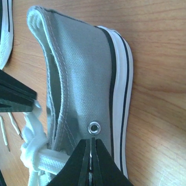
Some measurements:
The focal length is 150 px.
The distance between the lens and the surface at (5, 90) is 4.2 inches.
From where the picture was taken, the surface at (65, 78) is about 4.0 inches away.
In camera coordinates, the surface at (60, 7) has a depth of 8.3 inches.
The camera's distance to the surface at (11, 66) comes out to 13.7 inches.
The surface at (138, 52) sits 5.0 inches from the camera.
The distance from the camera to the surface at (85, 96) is 3.9 inches.
